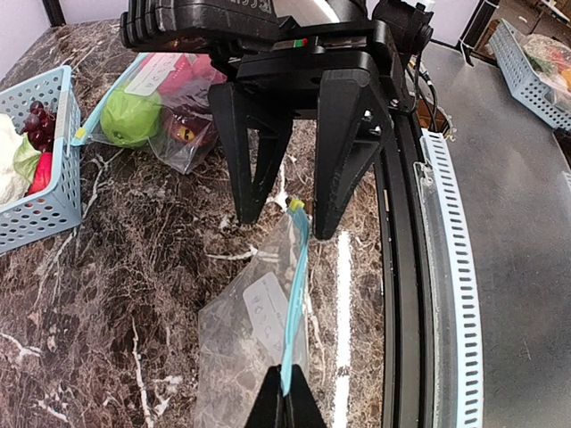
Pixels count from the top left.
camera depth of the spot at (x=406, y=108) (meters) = 0.42
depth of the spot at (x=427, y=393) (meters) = 0.25
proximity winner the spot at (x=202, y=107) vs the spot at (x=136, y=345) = spot at (x=136, y=345)
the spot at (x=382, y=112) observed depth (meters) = 0.14
